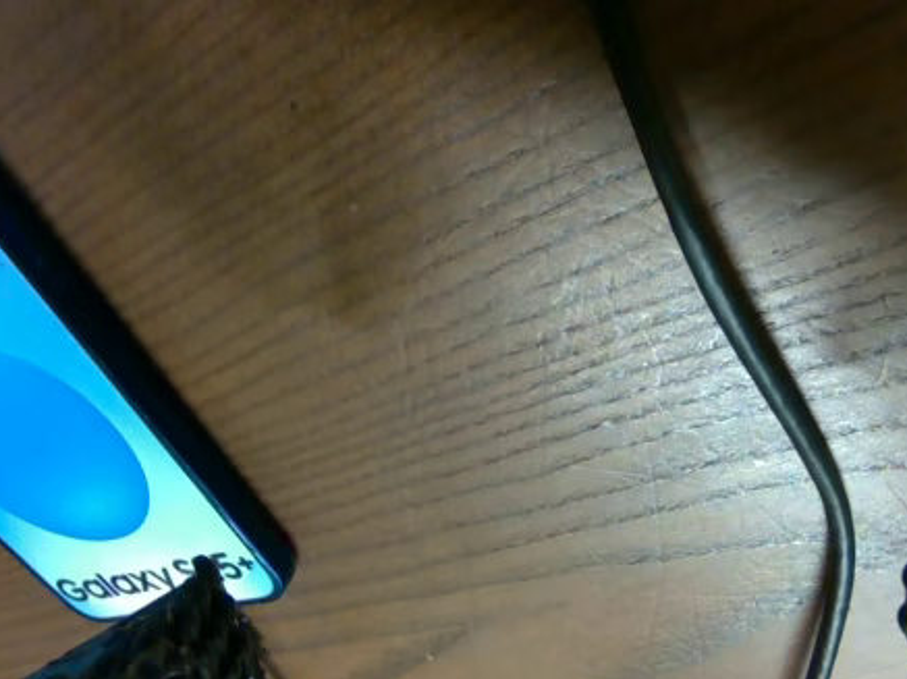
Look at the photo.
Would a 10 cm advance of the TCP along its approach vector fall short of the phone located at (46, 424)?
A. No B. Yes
A
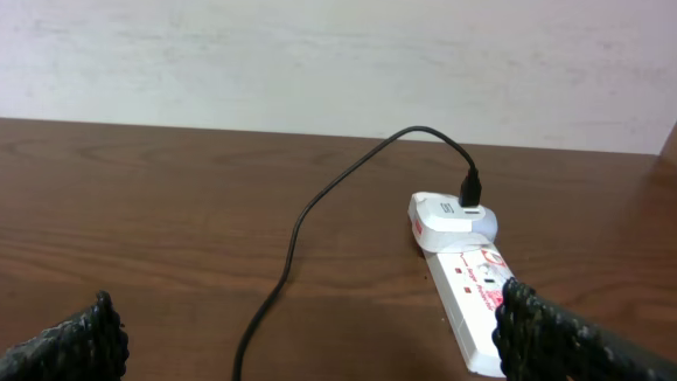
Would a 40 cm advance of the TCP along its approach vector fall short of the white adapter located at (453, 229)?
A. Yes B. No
B
